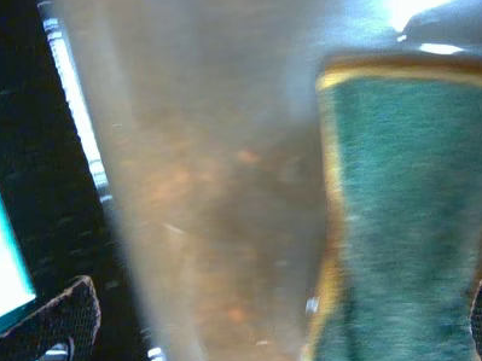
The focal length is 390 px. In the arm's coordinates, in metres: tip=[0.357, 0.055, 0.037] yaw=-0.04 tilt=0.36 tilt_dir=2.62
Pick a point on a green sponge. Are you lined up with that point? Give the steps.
Green sponge: pixel (395, 173)
Going straight down, the gripper lands at: (323, 226)
Gap right in the picture ≈ 0.023 m
Gap up in the picture ≈ 0.028 m
Picture right, in the arm's axes = (cos(yaw), sin(yaw)) = (cos(-0.04), sin(-0.04)) = (0.999, -0.040)
Picture up, in the arm's axes = (-sin(yaw), cos(yaw)) = (0.040, 0.999)
Move = gap right · picture right + gap up · picture up = 0.023 · (0.999, -0.040) + 0.028 · (0.040, 0.999) = (0.024, 0.027) m
New position = tip + move = (0.357, 0.055) + (0.024, 0.027) = (0.381, 0.082) m
Length of the move = √(0.024² + 0.027²) = 0.036 m
Lined up (within 0.02 m)? 0.036 ≥ 0.02, so no
